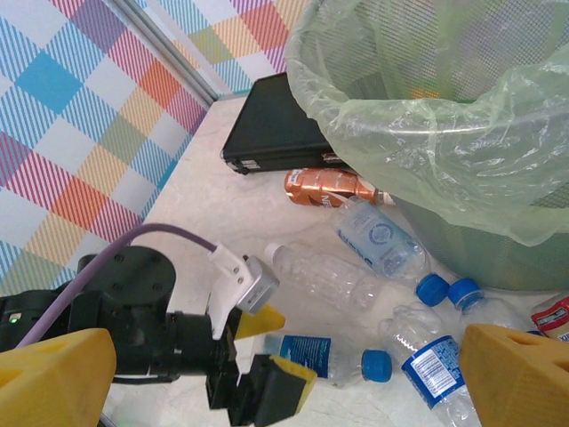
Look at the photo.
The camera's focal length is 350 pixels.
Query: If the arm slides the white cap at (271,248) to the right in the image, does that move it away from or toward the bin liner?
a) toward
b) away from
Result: a
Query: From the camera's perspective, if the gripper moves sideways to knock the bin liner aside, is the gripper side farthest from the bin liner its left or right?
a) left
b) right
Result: a
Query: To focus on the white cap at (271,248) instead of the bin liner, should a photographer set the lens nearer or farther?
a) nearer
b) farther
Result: b
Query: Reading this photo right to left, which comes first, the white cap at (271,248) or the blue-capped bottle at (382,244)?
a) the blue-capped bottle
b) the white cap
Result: a
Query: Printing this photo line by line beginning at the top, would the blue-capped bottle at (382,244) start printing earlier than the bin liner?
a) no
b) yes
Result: a
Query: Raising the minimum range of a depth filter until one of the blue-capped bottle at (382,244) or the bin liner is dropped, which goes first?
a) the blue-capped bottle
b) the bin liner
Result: b
